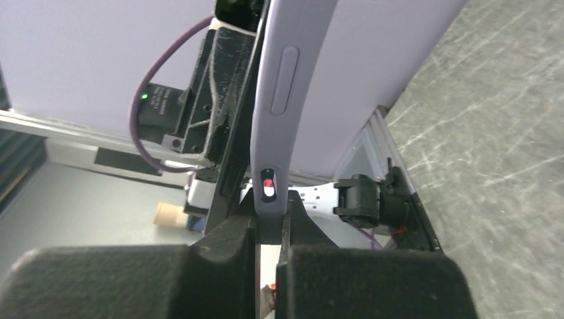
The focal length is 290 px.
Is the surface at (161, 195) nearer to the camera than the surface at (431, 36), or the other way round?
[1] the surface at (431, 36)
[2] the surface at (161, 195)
[1]

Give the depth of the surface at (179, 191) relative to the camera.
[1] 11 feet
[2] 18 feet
[1]

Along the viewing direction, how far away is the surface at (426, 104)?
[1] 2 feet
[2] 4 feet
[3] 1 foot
[1]

